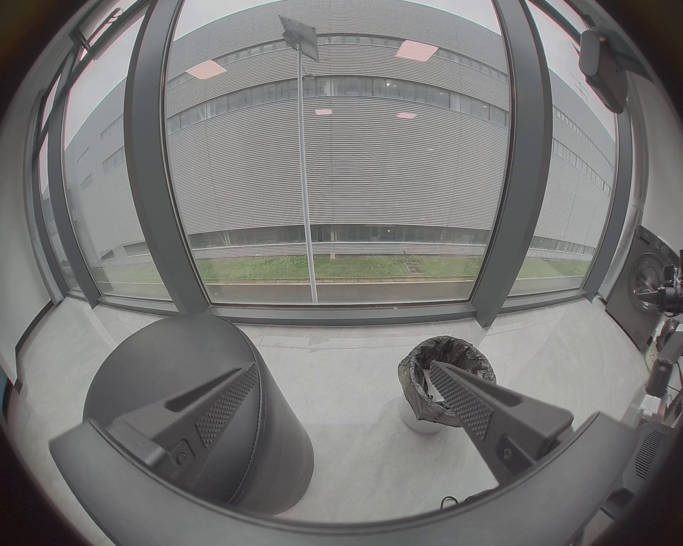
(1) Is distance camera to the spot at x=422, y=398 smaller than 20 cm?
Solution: No.
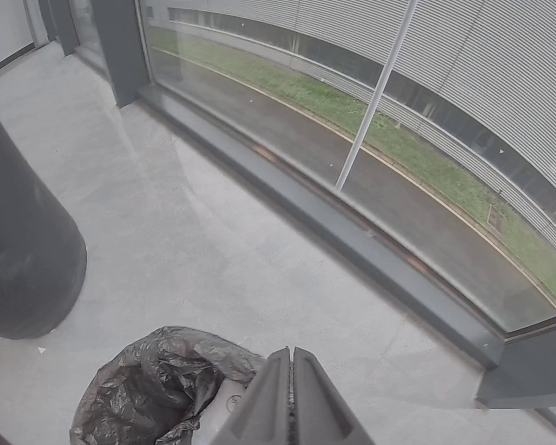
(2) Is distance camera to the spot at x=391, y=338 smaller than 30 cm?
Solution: No.
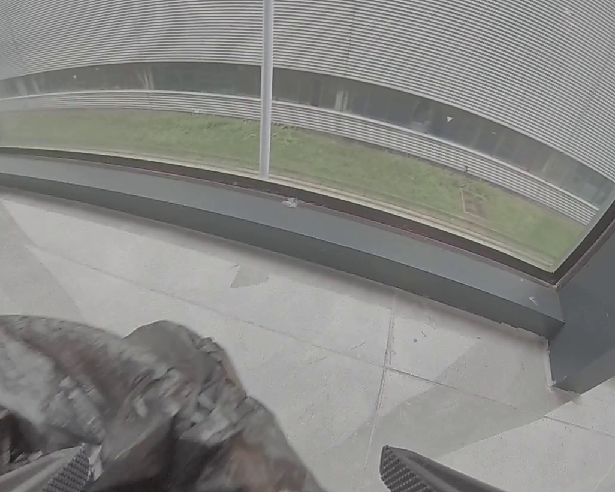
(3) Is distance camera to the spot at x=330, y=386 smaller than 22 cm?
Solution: No.
